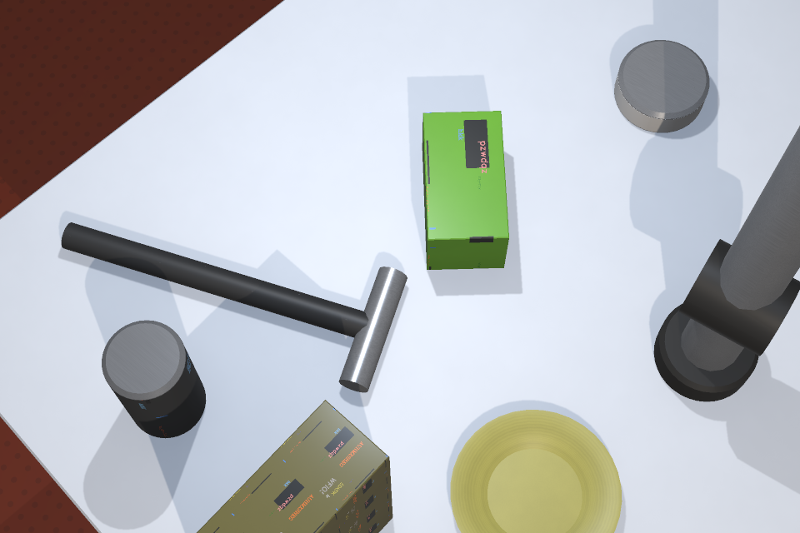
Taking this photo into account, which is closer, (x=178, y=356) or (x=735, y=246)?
(x=735, y=246)

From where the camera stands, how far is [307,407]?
45.18 inches

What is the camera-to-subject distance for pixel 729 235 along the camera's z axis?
120.7 cm

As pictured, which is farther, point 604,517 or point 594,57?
point 594,57

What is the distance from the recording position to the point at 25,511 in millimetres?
2043

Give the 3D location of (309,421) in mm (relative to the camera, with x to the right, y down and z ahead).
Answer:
(-63, 109, 930)

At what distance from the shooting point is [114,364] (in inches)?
40.77

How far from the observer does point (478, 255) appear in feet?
3.827

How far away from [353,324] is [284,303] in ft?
0.210

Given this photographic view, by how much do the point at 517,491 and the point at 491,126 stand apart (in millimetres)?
320

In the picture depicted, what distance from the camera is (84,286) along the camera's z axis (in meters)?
1.192

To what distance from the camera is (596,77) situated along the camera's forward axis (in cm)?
127.1

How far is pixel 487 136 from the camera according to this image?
1169 mm

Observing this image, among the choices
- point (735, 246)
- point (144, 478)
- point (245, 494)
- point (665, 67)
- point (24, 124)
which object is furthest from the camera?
point (24, 124)

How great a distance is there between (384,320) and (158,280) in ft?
0.693

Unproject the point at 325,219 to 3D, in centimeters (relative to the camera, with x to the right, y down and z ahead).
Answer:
(-6.8, -4.3, 121.6)

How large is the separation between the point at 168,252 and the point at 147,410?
17.9 cm

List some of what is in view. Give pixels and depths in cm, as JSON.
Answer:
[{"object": "can", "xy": [661, 86], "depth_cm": 122.7}, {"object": "plate", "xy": [535, 478], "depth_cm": 111.9}]
